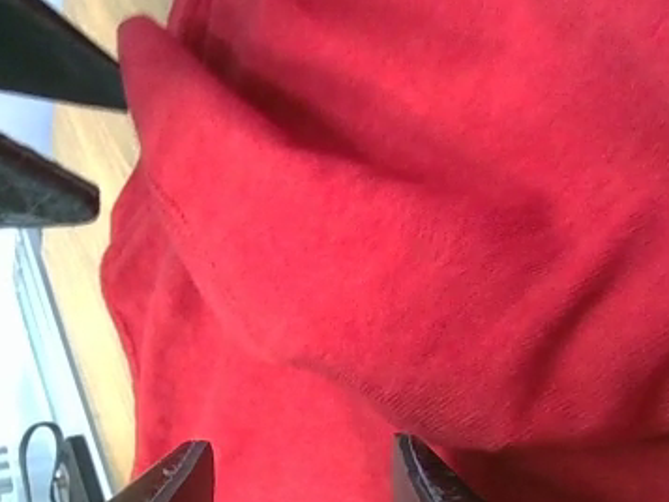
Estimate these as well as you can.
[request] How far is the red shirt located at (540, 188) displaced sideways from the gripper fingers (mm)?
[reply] 41 mm right
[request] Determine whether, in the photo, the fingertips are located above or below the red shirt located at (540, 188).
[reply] below
